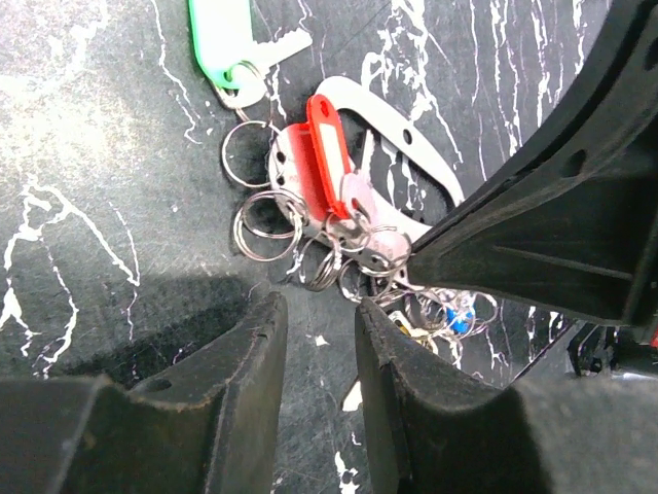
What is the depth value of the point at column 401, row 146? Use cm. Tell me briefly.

22 centimetres from the camera.

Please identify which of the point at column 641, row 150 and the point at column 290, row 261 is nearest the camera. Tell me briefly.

That would be the point at column 641, row 150.

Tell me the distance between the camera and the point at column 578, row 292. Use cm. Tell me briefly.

Roughly 16 centimetres.

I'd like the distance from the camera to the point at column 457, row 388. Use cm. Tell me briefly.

About 7 centimetres.

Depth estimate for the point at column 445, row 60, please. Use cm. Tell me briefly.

Estimated at 25 centimetres.

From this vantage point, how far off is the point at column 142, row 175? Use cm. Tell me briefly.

That's 14 centimetres.

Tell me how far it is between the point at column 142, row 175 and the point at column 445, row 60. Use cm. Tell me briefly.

Around 18 centimetres, point to point.

